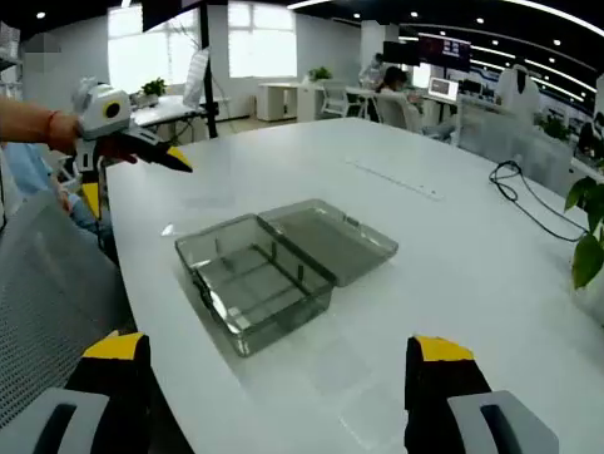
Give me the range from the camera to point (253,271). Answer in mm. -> 322 mm.
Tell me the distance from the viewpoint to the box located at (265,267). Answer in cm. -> 32.9 cm.
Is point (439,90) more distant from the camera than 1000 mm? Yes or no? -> Yes.
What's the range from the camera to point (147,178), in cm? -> 57.5 cm.
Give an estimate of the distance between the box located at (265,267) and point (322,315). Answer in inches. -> 3.9 in.
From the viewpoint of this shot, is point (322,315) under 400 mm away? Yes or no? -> Yes.
